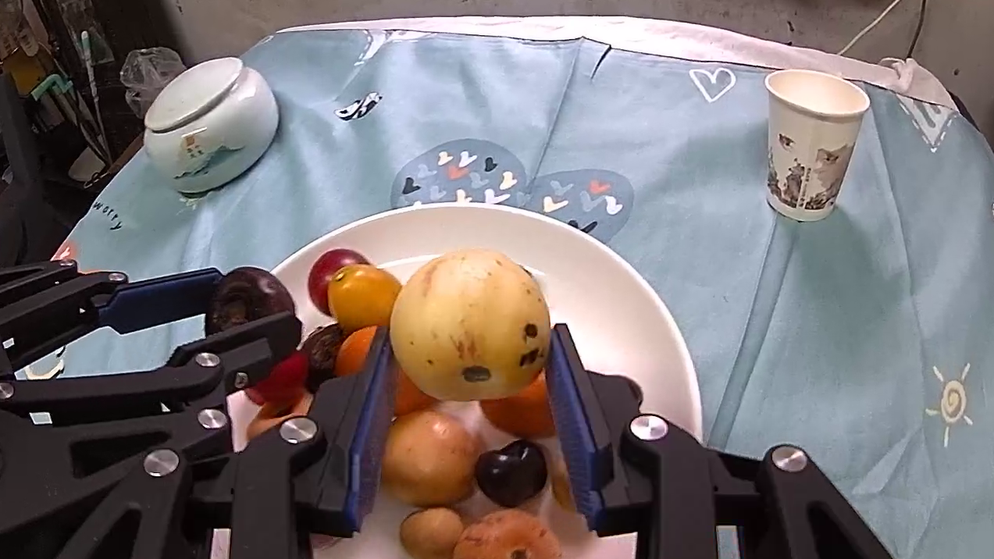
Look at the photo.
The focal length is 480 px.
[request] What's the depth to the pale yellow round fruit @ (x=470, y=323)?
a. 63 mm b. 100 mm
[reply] b
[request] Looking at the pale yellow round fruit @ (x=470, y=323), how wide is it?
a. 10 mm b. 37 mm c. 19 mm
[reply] b
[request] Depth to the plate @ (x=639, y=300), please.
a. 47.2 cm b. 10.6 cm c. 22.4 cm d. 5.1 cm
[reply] c
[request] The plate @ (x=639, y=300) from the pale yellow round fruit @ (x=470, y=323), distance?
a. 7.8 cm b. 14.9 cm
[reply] b
